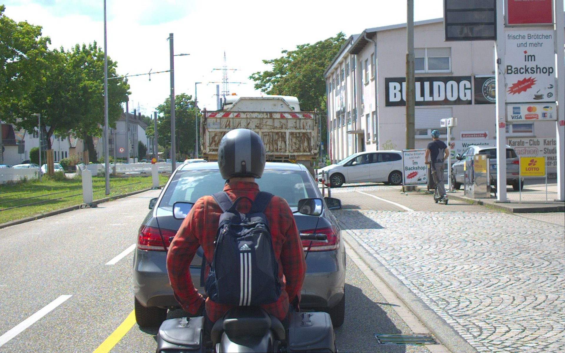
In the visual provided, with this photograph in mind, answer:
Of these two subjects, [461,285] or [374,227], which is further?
[374,227]

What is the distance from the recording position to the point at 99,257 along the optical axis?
15163 mm

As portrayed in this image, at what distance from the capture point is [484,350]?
781cm

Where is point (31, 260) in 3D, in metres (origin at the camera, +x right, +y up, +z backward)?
(-3.73, -1.30, -15.10)

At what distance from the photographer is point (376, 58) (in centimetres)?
5517

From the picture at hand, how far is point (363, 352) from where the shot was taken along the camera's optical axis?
7.99 meters

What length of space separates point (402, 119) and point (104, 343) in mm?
42161

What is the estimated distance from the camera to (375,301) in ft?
35.5

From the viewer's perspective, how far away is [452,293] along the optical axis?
1091 centimetres

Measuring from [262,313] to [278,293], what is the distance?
120mm

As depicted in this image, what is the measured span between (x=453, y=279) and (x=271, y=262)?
7.87 m

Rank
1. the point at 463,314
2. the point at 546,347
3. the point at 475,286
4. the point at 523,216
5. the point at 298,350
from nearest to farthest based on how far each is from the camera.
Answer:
the point at 298,350 → the point at 546,347 → the point at 463,314 → the point at 475,286 → the point at 523,216

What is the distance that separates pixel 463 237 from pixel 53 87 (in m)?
57.7

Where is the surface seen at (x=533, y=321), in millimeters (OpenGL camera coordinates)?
(2270, -1321, -9053)

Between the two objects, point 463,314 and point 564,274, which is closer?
point 463,314

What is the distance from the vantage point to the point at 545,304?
988cm

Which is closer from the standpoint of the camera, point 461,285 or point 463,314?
point 463,314

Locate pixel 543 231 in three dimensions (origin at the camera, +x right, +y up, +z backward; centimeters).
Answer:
(464, -103, -1776)

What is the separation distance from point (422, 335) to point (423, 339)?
15 centimetres

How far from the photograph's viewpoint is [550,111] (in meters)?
25.5

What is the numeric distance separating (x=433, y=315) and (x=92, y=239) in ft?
33.7

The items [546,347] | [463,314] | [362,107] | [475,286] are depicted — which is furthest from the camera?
[362,107]

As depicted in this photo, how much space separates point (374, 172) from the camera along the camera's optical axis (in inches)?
1822
